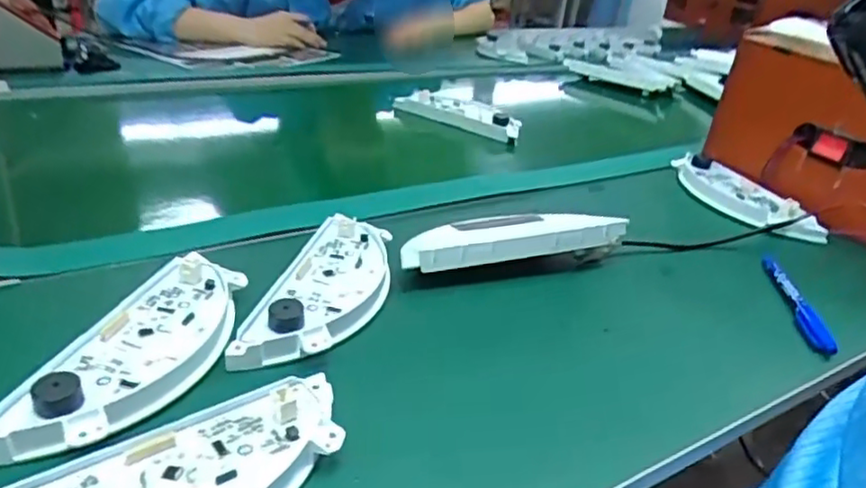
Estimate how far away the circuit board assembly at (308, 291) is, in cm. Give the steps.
Opposite edges: (360, 221), (239, 371)
Actual span parallel to the image plane ≈ 12.7 cm
Span in pixels = √((360 − 239)² + (371 − 221)²) = 193 px
Focal length ≈ 640 px
Distance from the camera = focal length × actual span / span in pixels = 640 × 12.7 / 193 = 42.1 cm
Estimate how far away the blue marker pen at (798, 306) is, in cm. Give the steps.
Opposite edges: (766, 257), (831, 356)
Actual span parallel to the image plane ≈ 9.2 cm
Span in pixels = √((831 − 766)² + (356 − 257)²) = 118 px
Distance from the camera = focal length × actual span / span in pixels = 640 × 9.2 / 118 = 49.9 cm
